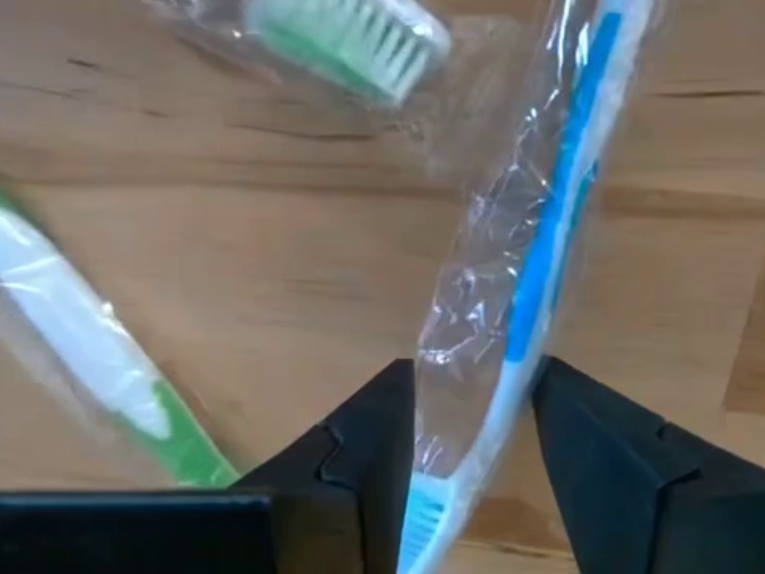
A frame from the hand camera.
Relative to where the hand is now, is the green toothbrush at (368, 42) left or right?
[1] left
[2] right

[1]

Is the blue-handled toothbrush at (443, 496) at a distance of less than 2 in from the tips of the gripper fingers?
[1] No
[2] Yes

[2]

